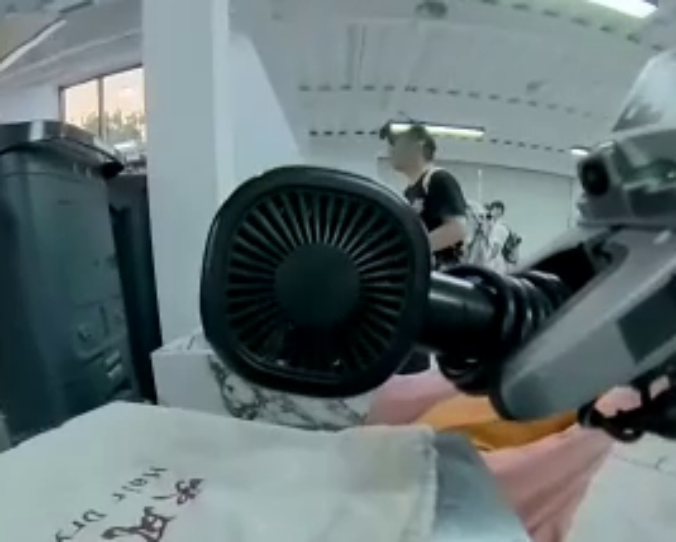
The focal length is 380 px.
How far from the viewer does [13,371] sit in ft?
2.04

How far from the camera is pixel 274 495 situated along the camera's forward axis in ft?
0.57

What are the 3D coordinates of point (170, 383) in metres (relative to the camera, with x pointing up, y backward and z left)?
(-0.217, -0.708, 0.340)

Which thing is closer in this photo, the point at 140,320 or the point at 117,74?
the point at 140,320

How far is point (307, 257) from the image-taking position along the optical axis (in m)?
0.12

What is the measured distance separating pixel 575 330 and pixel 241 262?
0.356ft

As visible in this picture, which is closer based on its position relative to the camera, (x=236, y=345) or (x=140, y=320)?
(x=236, y=345)

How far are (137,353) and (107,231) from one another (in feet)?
1.60

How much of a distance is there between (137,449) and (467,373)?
21.5 centimetres

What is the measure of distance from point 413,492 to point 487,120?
4703mm

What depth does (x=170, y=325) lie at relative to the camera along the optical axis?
1.22m

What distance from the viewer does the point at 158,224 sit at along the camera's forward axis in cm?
120.6

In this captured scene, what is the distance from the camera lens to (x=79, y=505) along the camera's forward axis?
15.1 centimetres

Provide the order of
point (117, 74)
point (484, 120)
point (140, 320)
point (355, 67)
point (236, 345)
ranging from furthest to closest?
point (117, 74)
point (484, 120)
point (355, 67)
point (140, 320)
point (236, 345)

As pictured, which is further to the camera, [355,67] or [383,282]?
[355,67]

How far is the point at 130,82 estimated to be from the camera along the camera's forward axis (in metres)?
4.86

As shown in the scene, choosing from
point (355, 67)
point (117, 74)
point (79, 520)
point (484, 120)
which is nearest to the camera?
point (79, 520)

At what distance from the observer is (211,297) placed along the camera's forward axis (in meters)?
0.11

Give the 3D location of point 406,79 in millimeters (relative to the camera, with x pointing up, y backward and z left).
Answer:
(1894, -3937, -690)

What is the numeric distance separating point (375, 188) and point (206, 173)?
1.20 m

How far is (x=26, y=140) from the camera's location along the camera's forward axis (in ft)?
2.20

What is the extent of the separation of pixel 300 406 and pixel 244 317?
652 mm

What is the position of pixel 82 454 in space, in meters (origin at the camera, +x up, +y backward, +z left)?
(-0.115, -0.200, 0.173)
